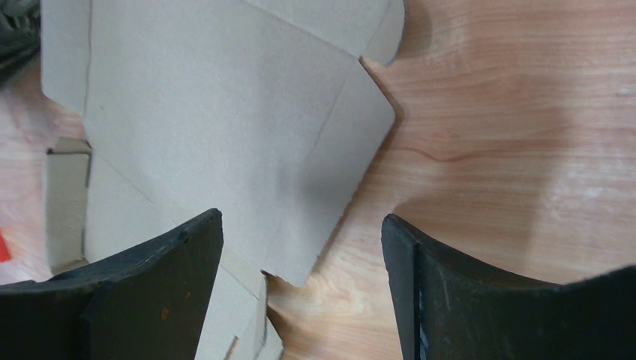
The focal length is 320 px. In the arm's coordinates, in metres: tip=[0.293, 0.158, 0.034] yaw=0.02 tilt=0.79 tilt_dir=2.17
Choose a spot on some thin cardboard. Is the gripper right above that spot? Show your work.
Thin cardboard: pixel (221, 90)
Spot straight below the gripper: (322, 204)
Offset right in the picture: about -0.061 m
Offset up in the picture: about 0.059 m
Picture right, in the arm's axes = (cos(yaw), sin(yaw)) = (cos(0.02), sin(0.02)) = (1.000, 0.020)
Picture up, in the arm's axes = (-sin(yaw), cos(yaw)) = (-0.020, 1.000)
Move = offset right * picture right + offset up * picture up = -0.061 * (1.000, 0.020) + 0.059 * (-0.020, 1.000) = (-0.062, 0.058) m
Goal = tip + move = (0.293, 0.158) + (-0.062, 0.058) = (0.231, 0.216) m
Length of the move = sqrt((-0.062)^2 + 0.058^2) = 0.085 m
Lined up (within 0.02 m)? 0.085 >= 0.02, so no
